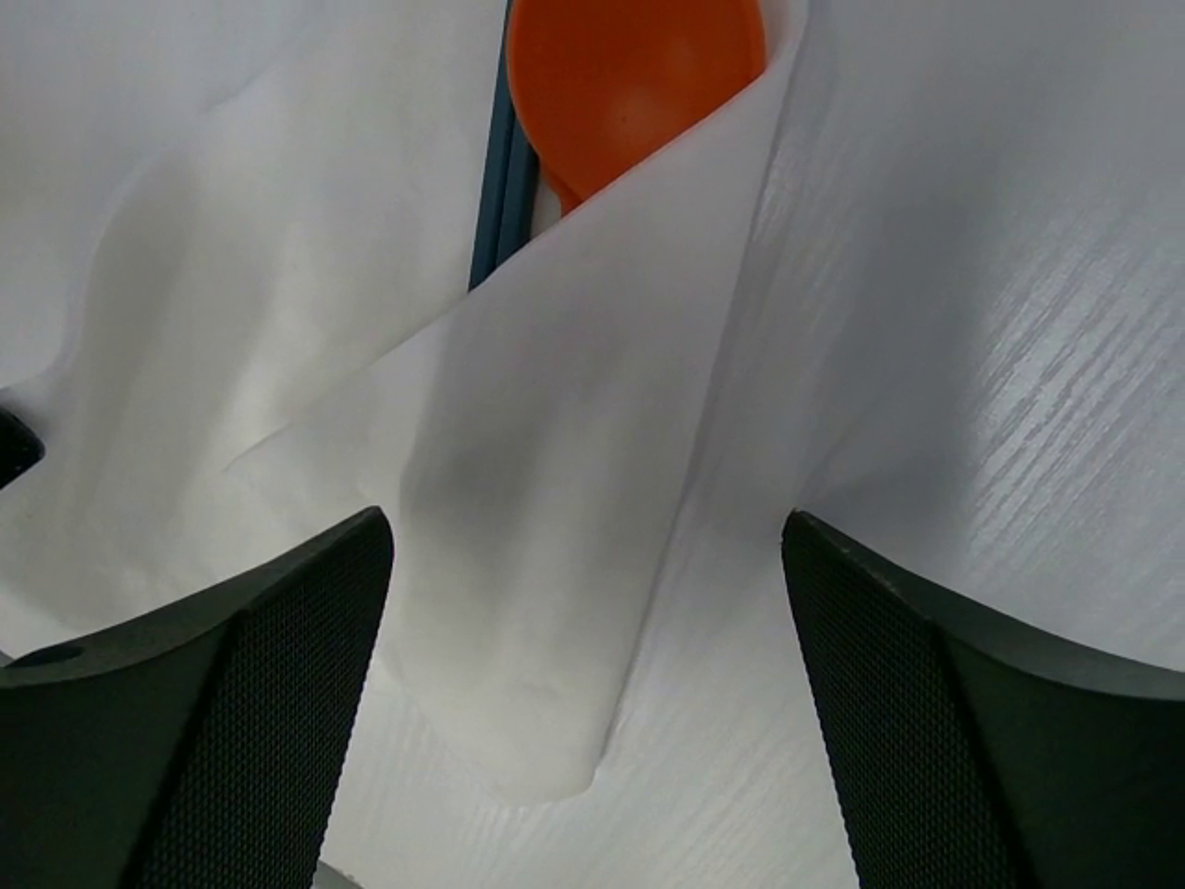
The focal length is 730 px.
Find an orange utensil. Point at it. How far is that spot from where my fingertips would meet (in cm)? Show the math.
Where the fingertips would meet: pixel (581, 531), depth ≈ 14.9 cm
Orange utensil: pixel (611, 75), depth ≈ 11.9 cm
Ahead = object depth - fingertip depth = 11.9 - 14.9 = -3.0 cm
Right of the fingertips ≈ 0.6 cm
Down from the fingertips ≈ -7.9 cm
Distance = √(ahead² + right² + down²) = √((-3.0)² + 0.6² + (-7.9)²) = 8.5 cm
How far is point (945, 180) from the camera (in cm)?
12.0
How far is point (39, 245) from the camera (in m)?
0.191
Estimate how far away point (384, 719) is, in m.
0.214
